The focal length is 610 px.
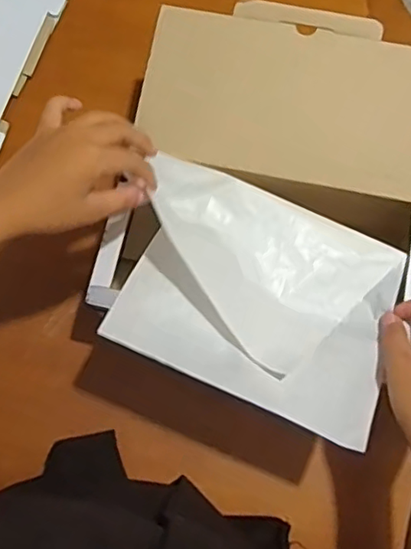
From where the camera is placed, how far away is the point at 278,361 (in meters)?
0.48

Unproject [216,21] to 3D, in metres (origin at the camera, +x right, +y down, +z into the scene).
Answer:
(0.010, -0.238, 0.545)

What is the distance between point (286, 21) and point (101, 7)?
0.27 meters

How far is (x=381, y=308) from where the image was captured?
0.52 meters

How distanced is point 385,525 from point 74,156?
427 mm

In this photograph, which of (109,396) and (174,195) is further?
(109,396)

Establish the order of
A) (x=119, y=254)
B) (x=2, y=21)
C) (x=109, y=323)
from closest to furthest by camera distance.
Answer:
(x=109, y=323), (x=119, y=254), (x=2, y=21)

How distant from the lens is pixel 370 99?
0.53m

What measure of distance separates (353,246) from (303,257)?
1.76 inches

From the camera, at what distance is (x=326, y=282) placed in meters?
0.51

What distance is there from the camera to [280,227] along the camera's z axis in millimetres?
527

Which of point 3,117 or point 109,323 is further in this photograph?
point 3,117

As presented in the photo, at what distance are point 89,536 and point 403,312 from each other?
0.30 m

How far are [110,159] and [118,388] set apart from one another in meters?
0.26

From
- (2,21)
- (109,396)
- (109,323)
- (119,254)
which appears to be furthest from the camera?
(2,21)

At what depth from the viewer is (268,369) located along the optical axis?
0.47m

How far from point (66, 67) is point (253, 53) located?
0.25 m

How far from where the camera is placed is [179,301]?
1.615 feet

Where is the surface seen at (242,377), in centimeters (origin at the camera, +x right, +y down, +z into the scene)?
(2.7, 7.5, 47.1)

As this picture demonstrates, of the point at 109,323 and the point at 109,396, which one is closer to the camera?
the point at 109,323

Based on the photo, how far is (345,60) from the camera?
533 millimetres

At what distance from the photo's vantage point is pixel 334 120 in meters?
0.53

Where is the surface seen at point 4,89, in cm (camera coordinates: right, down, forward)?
(-22.6, -20.8, 65.6)
